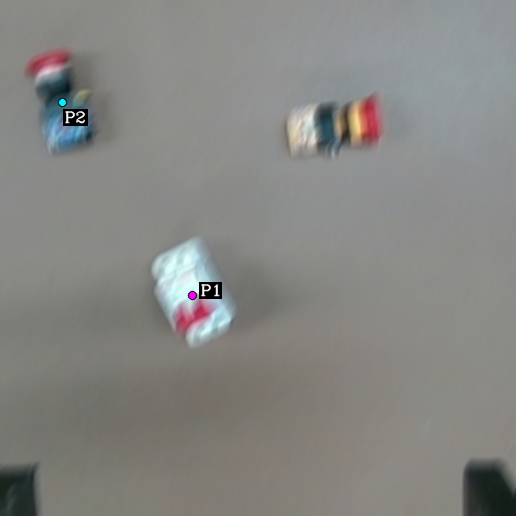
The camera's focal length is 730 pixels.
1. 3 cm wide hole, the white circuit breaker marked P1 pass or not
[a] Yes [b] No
b
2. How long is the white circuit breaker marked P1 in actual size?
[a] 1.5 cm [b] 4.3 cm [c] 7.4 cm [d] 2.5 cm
c
